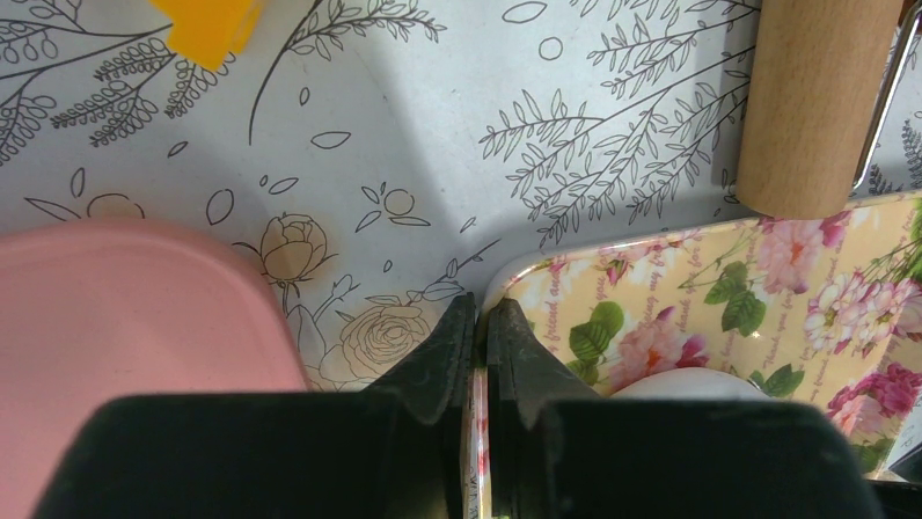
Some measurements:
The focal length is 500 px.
Seen in this image, does the gripper lie right or left of the yellow floral tray at x=806, y=305?

Left

Looking at the yellow floral tray at x=806, y=305, would the wooden rolling pin at x=833, y=2 have to come closer to the camera or go farther from it to end up there?

Farther

If the wooden rolling pin at x=833, y=2 is moved to line up with the still gripper, must that move be to the right?

No

In the picture, does the path from the yellow floral tray at x=806, y=305 to the wooden rolling pin at x=833, y=2 go down or up?

Up

